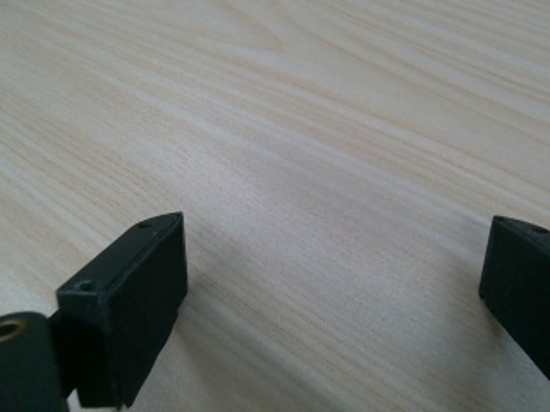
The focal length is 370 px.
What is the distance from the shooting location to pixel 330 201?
11.7cm

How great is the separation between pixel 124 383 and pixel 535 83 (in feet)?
0.541

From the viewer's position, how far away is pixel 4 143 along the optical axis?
0.436ft

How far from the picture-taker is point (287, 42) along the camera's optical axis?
6.04 inches

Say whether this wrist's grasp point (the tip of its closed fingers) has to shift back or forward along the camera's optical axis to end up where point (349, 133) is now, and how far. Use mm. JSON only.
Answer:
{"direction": "forward", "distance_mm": 18}

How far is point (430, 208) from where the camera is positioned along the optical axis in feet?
0.375

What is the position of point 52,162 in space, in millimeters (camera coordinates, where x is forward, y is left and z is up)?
(128, 74, 15)

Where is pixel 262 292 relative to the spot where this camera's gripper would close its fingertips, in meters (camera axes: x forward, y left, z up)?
(-0.007, 0.019, -0.018)

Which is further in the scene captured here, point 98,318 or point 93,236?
point 93,236

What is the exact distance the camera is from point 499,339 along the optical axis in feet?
0.312

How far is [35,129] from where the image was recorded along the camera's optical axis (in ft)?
0.444

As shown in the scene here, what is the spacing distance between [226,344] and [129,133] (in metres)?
0.080

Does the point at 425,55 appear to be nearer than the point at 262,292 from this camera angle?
No

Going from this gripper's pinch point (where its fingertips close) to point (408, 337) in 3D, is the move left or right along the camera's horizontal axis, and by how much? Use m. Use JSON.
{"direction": "right", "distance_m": 0.020}

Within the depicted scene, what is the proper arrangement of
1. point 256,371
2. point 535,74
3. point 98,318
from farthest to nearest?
point 535,74 → point 256,371 → point 98,318

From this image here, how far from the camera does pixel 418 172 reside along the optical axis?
12.1 cm

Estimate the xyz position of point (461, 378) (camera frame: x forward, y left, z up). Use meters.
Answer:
(0.091, -0.047, -0.044)

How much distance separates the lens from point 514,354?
93 millimetres

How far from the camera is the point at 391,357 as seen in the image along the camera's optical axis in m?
0.094

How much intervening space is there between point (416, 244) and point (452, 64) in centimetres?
8.2

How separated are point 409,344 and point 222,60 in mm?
122

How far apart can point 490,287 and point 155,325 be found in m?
0.076

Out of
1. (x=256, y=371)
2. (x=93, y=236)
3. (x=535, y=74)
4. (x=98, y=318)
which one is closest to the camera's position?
(x=98, y=318)

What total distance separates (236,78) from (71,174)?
6.7cm

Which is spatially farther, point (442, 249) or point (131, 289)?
point (442, 249)

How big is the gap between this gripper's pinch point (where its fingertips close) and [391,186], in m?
0.027

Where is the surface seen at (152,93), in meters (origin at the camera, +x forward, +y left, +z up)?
(0.142, 0.046, 0.042)
